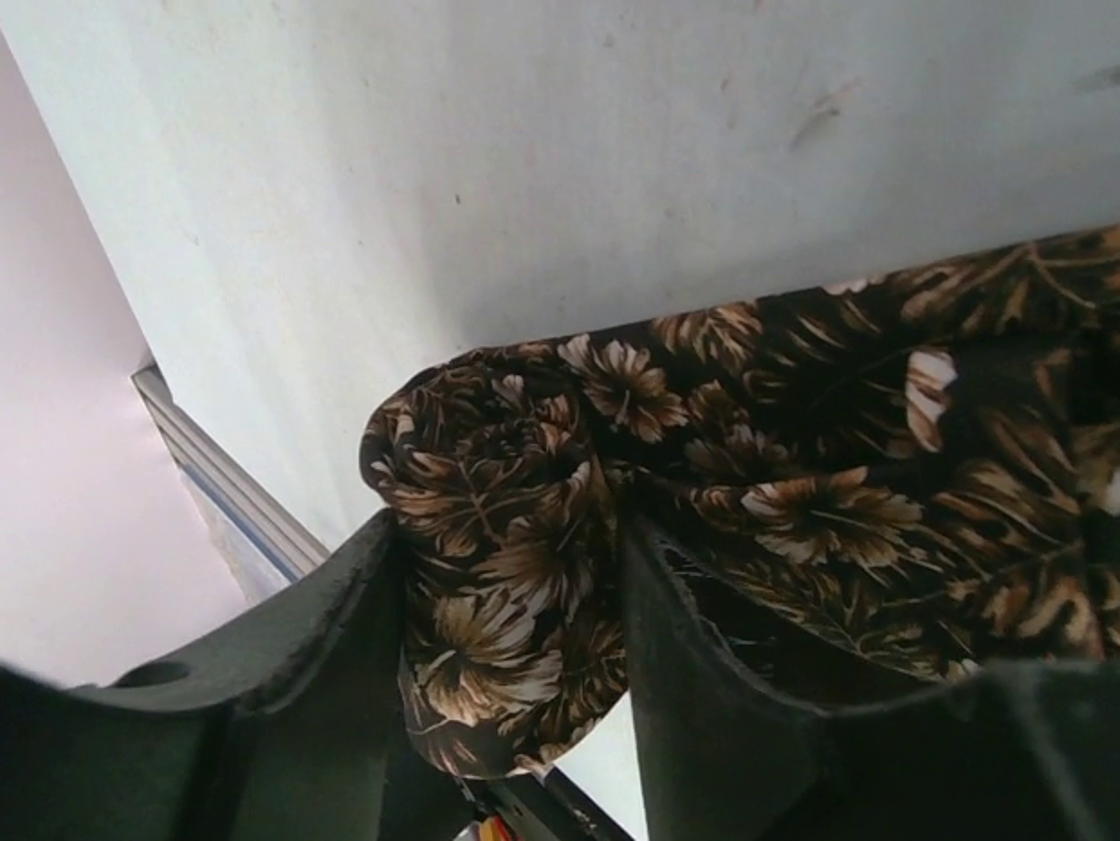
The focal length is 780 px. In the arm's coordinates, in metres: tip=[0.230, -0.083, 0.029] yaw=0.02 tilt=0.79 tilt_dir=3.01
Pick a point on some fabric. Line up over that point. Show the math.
Fabric: at (954, 450)
Going straight down, the gripper lands at: (587, 470)
Gap right in the image: about 0.060 m
Gap up in the image: about 0.061 m
Image right, in the arm's axes = (cos(yaw), sin(yaw)) = (cos(0.02), sin(0.02)) = (1.000, 0.020)
Image up, in the arm's axes = (-sin(yaw), cos(yaw)) = (-0.020, 1.000)
Move = gap right * image right + gap up * image up = 0.060 * (1.000, 0.020) + 0.061 * (-0.020, 1.000) = (0.059, 0.062) m
New position = tip + move = (0.230, -0.083) + (0.059, 0.062) = (0.289, -0.021) m
Distance to move = sqrt(0.059^2 + 0.062^2) = 0.086 m
Lined up to begin with (within 0.02 m)? 0.086 >= 0.02, so no
